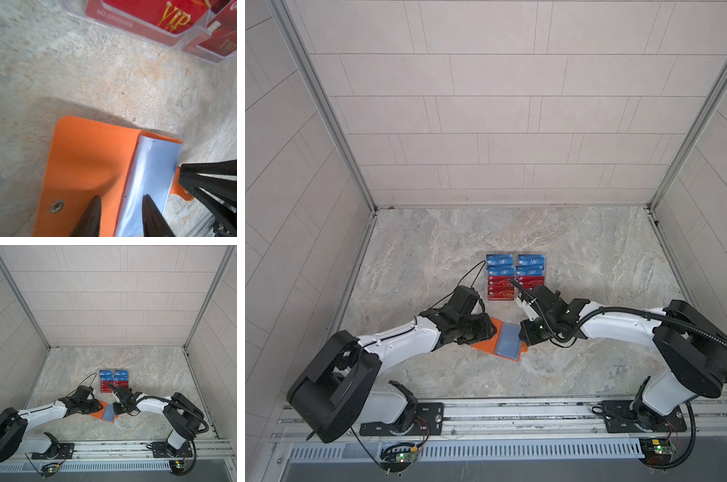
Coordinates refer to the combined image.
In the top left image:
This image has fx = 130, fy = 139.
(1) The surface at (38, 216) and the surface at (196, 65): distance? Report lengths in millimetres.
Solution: ~201 millimetres.
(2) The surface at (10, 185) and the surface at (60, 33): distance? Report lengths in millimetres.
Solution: ~88 millimetres.
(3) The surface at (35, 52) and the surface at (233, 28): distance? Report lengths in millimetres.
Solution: ~171 millimetres.
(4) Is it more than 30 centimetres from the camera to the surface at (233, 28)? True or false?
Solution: False.
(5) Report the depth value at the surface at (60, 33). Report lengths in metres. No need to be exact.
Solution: ~0.08 metres.
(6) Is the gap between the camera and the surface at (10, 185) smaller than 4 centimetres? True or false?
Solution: False.
